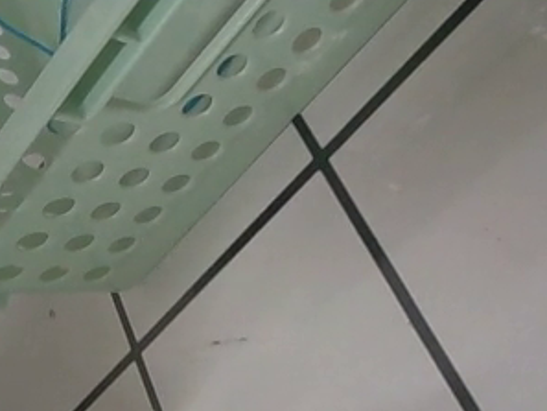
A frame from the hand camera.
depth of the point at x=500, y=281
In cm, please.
16.9
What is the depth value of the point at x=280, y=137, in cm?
22.3
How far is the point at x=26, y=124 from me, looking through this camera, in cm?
16.1
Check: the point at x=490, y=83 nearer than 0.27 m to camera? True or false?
True.
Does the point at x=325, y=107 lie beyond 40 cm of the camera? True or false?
False.
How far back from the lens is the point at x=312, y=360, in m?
0.205
